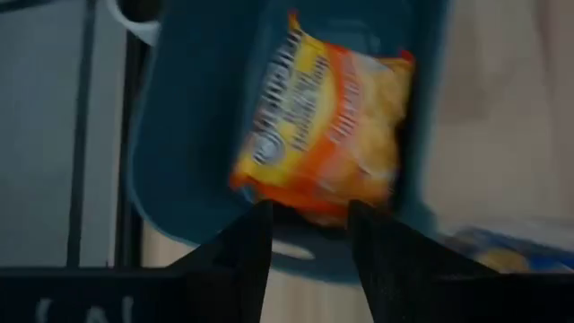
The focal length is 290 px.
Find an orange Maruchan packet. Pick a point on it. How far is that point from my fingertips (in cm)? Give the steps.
Where the fingertips would meet: at (316, 215), depth: about 11.0 cm
Orange Maruchan packet: at (317, 161), depth: about 19.1 cm
Forward = object depth - fingertip depth = 19.1 - 11.0 = 8.1 cm
Right of the fingertips: about 0.9 cm
Down from the fingertips: about -2.1 cm
Straight-line distance = sqrt(forward^2 + right^2 + down^2) = sqrt(8.1^2 + 0.9^2 + (-2.1)^2) = 8.4 cm
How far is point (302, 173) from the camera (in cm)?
19.2
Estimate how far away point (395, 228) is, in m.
0.079
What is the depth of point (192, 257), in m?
0.064
